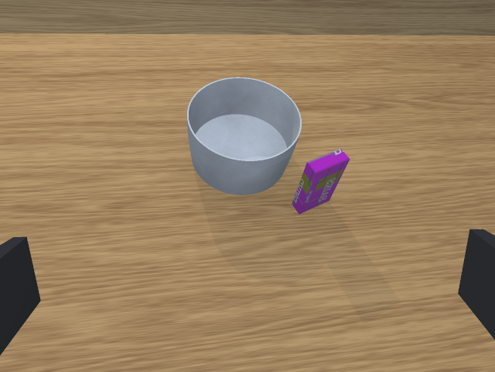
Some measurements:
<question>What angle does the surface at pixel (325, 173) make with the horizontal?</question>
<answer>about 89°</answer>
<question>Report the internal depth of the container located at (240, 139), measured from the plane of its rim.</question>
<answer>about 4 cm</answer>
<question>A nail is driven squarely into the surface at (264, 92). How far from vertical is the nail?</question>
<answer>about 88°</answer>
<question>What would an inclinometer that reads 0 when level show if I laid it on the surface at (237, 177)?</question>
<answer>about 87°</answer>
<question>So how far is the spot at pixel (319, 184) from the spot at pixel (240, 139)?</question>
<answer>about 9 cm</answer>
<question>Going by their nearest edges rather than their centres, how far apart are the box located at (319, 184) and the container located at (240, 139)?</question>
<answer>about 2 cm</answer>
